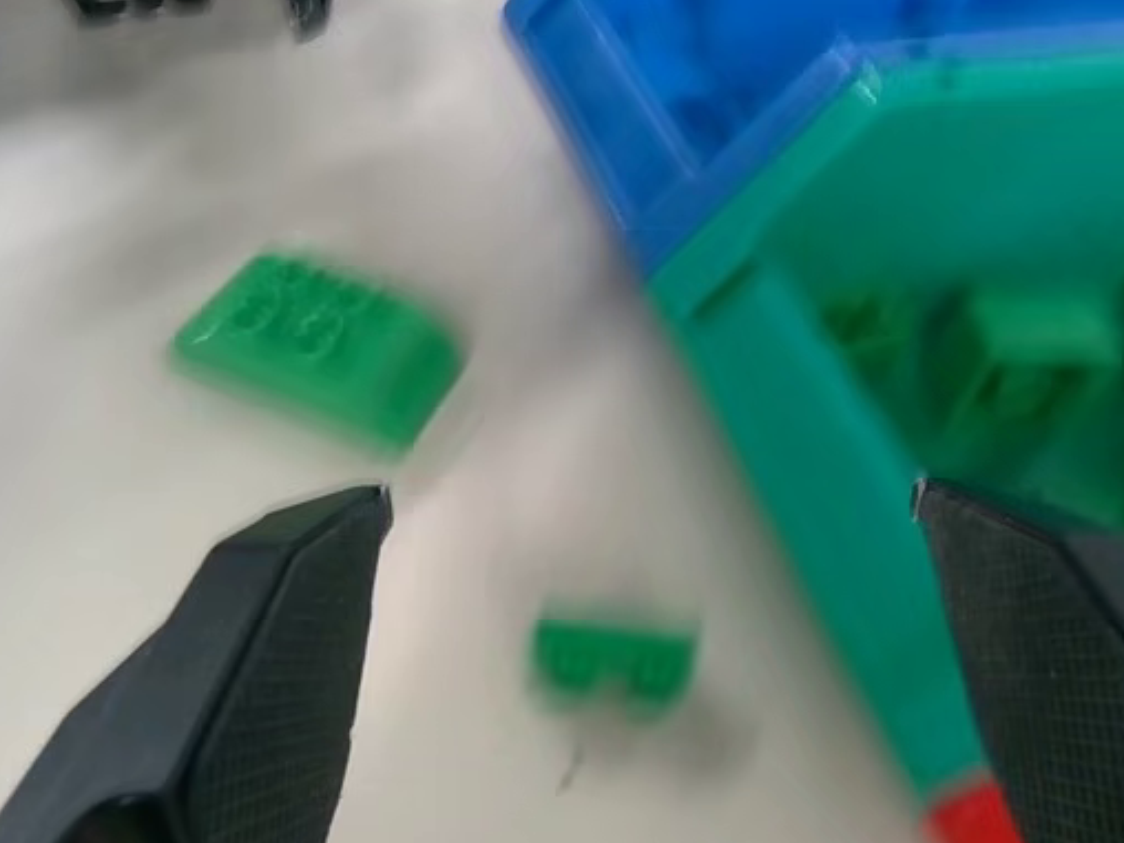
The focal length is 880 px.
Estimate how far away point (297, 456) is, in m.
0.215
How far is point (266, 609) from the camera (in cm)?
6.8
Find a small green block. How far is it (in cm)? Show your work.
Position in the image: (585, 653)
Opposite edges: (534, 646), (692, 670)
Size in the image = √((692 − 534)² + (670 − 646)²) = 160 px
True size ≈ 3.2 cm
Distance = focal length × true size / size in the image = 880 × 3.2 / 160 = 17.6 cm
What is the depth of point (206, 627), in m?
0.066
